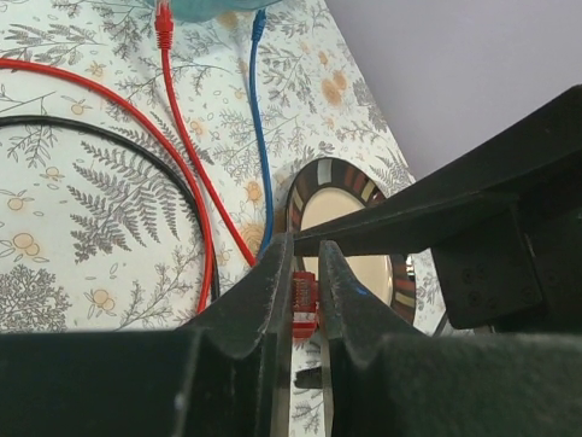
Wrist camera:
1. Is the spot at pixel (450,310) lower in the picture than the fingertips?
Yes.
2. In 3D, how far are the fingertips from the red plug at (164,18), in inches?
Around 14.1 inches, I'd say.
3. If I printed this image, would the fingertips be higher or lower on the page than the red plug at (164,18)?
In the image, the fingertips appear lower than the red plug at (164,18).
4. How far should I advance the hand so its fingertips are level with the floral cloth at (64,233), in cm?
About 9.6 centimetres, forward only.
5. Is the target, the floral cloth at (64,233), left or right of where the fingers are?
I'd say left.
